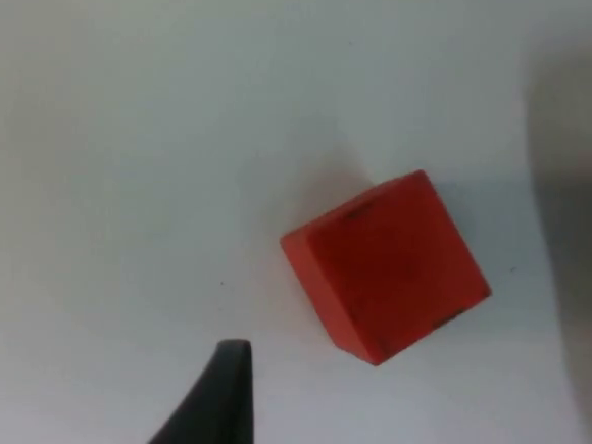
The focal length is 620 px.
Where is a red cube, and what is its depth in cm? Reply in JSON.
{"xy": [386, 269], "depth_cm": 20.6}
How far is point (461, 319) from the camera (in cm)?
26.1
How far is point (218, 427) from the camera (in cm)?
8.4
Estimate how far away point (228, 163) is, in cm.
25.3
